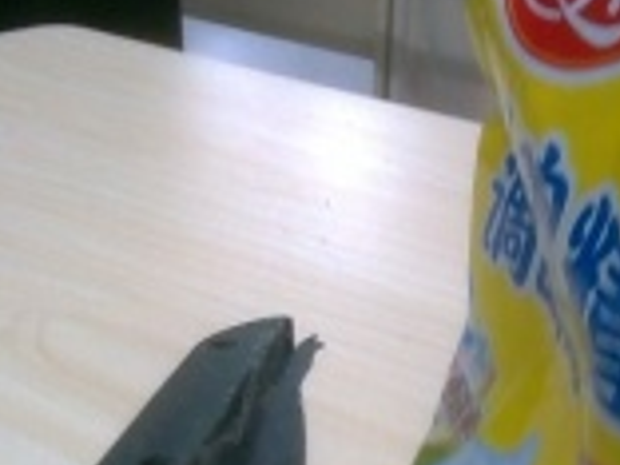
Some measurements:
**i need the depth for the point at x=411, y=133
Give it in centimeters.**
approximately 56.8 cm

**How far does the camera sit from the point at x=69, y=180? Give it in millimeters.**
approximately 493 mm

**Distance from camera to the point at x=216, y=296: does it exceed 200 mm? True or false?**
true

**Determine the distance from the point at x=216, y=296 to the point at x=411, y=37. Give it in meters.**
approximately 1.568 m

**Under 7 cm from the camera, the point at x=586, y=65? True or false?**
false

